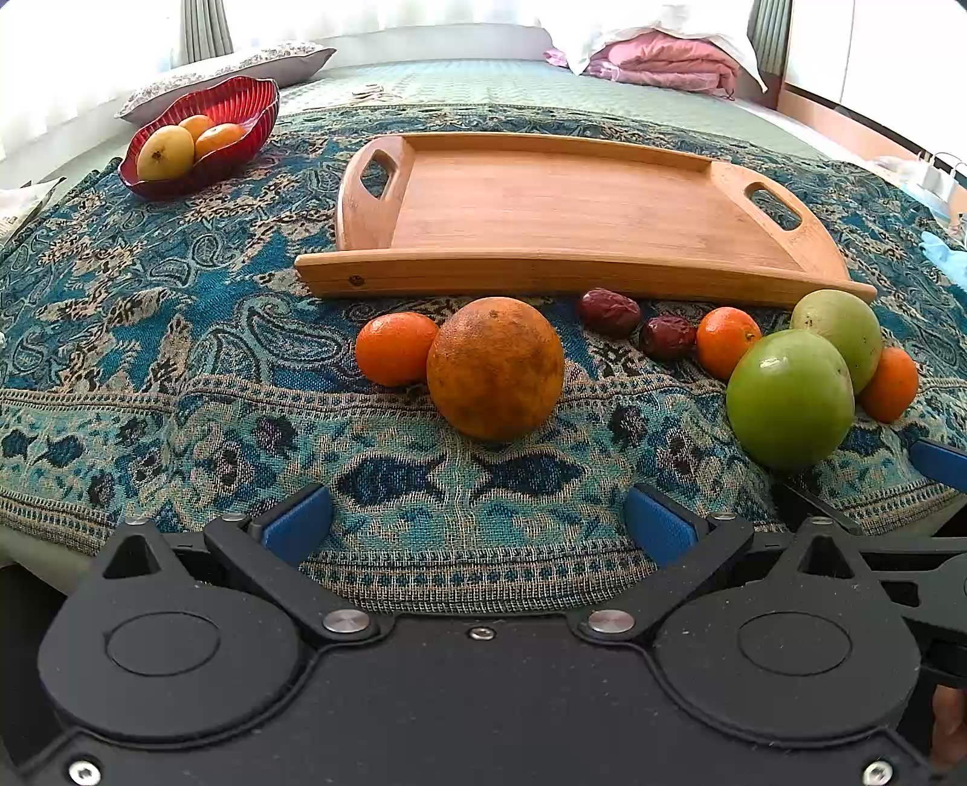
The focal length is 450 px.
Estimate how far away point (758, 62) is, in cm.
118.2
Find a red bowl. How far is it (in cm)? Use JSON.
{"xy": [242, 109], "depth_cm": 46.5}
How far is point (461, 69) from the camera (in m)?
1.076
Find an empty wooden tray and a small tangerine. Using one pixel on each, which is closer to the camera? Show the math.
Empty wooden tray: at (562, 206), depth ≈ 30.5 cm
Small tangerine: at (394, 348), depth ≈ 16.8 cm
Depths: 16.8 < 30.5
Closer: small tangerine
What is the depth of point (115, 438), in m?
0.159
